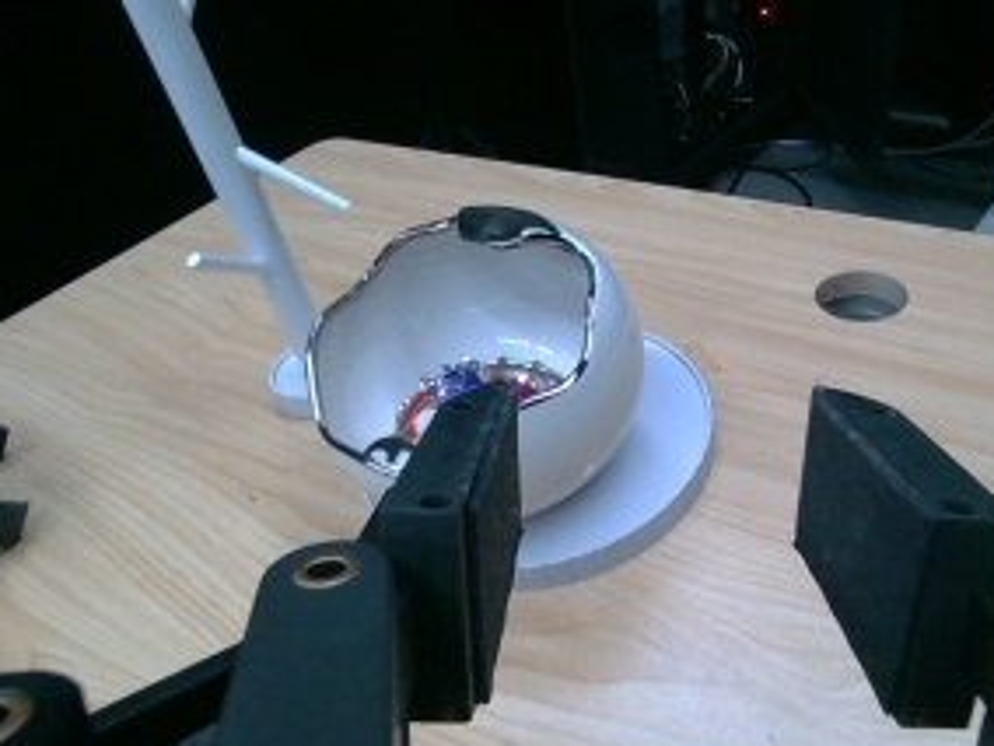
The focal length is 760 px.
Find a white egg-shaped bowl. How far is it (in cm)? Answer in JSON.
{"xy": [484, 302], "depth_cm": 36.1}
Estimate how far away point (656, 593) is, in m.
0.30
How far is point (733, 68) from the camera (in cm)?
184.5
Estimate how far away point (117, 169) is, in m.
0.96
